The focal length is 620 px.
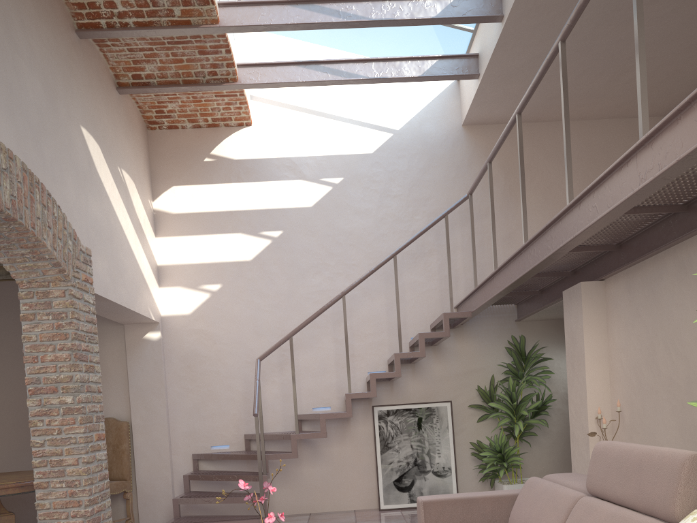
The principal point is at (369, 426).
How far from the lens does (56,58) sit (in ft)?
15.1

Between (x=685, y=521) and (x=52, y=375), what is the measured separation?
4.30m

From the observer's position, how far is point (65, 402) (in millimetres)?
4588

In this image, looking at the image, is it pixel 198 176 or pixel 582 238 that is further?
pixel 198 176

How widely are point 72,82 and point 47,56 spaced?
0.41 meters

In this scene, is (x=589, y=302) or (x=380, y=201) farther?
(x=380, y=201)

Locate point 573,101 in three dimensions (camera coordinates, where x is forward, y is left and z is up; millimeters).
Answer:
(6553, -2167, 3446)

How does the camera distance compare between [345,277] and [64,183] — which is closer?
[64,183]

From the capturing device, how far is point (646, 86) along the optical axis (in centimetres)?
264

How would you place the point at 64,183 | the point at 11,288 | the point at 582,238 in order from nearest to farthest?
the point at 582,238
the point at 64,183
the point at 11,288

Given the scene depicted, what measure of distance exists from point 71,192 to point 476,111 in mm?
4235

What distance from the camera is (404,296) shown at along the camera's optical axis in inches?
275

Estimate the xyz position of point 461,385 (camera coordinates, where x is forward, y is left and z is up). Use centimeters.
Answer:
(705, -105, 46)

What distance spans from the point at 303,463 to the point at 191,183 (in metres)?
3.35

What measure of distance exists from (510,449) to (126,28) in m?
5.03

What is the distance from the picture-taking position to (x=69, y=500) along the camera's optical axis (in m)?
4.61

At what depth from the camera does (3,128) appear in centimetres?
376

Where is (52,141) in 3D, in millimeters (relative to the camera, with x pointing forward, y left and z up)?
(4420, 2273, 2037)

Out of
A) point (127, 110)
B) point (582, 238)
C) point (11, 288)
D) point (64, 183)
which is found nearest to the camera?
point (582, 238)

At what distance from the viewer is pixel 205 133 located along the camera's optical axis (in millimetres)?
6840

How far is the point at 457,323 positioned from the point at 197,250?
9.84 ft

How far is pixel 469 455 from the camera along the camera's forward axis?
279 inches

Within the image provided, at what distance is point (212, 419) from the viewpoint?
6.94 m
